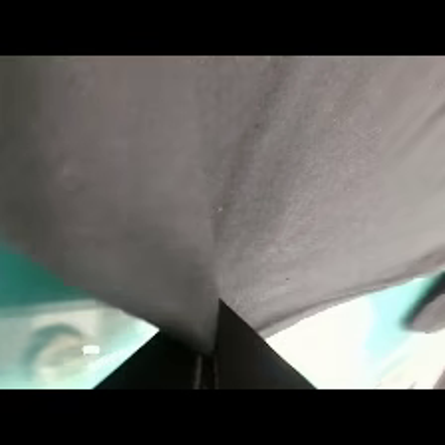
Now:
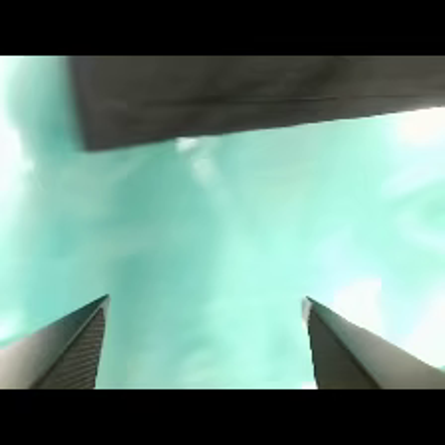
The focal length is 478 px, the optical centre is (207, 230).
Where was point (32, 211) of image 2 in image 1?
out of view
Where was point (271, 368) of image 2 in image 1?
out of view
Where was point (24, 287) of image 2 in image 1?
out of view
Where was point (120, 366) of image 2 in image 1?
out of view
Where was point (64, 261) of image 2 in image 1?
out of view
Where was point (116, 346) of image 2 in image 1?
out of view
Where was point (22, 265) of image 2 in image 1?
out of view
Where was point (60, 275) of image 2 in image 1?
out of view
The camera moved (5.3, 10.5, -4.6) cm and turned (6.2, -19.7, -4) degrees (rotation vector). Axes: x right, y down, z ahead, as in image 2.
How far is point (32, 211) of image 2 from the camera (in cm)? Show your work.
Same point in image 1: out of view, so can't triangulate
Estimated depth: about 22.5 cm
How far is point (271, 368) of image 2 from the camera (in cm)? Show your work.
Same point in image 1: out of view, so can't triangulate
Estimated depth: about 33.9 cm
